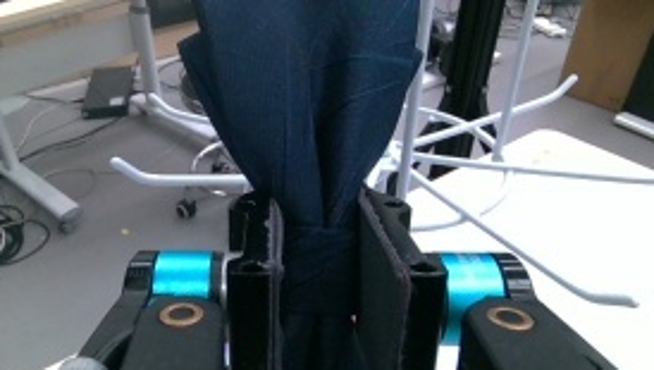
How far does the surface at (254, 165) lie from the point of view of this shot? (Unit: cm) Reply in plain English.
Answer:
The surface at (254, 165) is at a depth of 9.7cm.
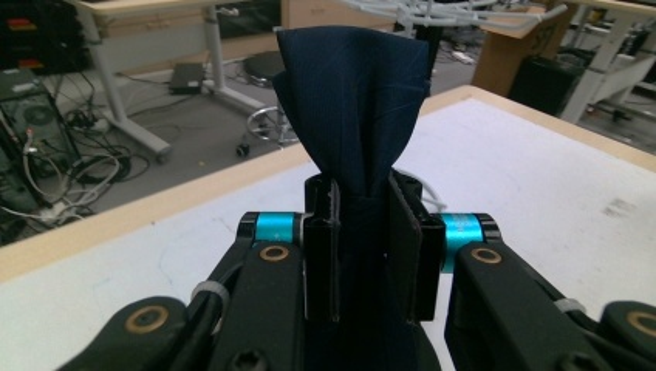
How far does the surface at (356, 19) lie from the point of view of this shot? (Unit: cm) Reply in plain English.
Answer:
The surface at (356, 19) is at a depth of 301.7cm.
